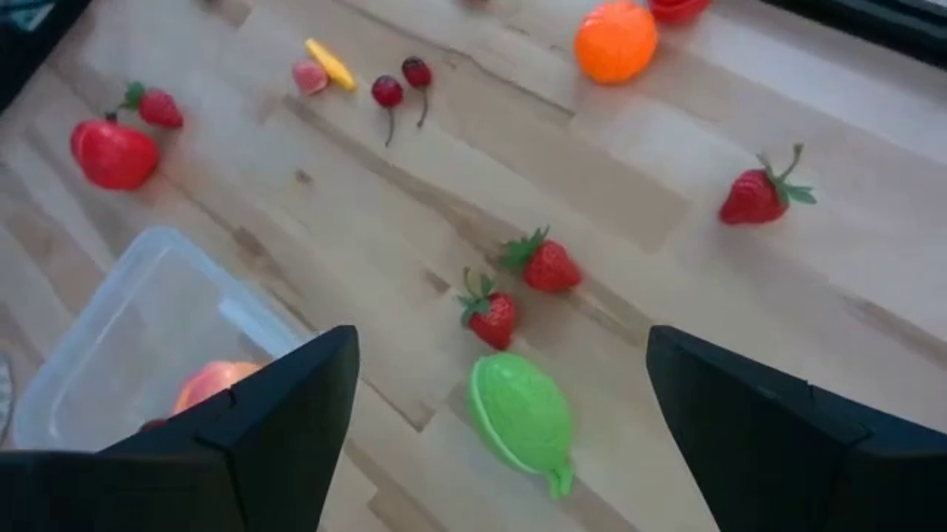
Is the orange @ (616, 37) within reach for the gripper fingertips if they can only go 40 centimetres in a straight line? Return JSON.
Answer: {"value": true}
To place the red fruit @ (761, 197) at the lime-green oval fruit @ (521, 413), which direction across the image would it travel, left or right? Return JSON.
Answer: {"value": "left"}
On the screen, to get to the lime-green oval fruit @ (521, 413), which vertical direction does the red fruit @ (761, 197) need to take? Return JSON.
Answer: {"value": "down"}
